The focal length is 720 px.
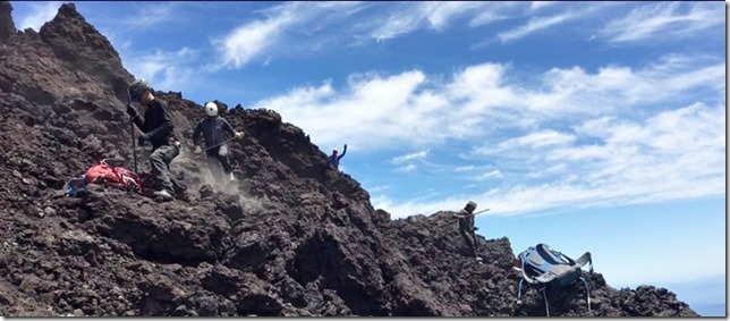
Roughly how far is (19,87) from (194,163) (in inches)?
144

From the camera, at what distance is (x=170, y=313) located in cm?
930

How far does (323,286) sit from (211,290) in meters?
2.61

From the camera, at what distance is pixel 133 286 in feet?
30.8

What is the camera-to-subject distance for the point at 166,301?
9.39 m

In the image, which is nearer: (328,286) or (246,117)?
(328,286)

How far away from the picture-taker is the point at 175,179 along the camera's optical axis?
12.3 m

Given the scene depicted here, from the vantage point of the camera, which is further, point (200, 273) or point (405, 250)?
point (405, 250)

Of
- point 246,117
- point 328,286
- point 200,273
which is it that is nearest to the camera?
point 200,273

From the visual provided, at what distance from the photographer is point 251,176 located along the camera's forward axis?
1585 cm

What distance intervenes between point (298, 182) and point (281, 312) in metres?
6.34

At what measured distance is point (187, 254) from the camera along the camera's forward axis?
34.9 ft

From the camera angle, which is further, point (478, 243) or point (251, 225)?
point (478, 243)

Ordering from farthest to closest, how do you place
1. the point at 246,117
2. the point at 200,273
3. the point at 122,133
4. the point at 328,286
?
the point at 246,117
the point at 122,133
the point at 328,286
the point at 200,273

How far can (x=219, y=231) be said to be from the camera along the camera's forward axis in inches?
436

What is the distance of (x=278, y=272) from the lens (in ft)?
36.4

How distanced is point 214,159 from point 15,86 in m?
4.04

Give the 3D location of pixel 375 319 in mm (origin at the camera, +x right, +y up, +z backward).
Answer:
(106, -1569, -7074)

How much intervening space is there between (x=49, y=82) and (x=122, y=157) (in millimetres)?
2622

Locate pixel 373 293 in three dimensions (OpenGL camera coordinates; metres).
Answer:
(0.15, -2.40, -12.95)

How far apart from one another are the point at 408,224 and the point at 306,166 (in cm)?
356

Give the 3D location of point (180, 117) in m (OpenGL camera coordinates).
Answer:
(-4.53, 1.06, -17.61)

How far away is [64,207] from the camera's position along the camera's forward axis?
1054cm
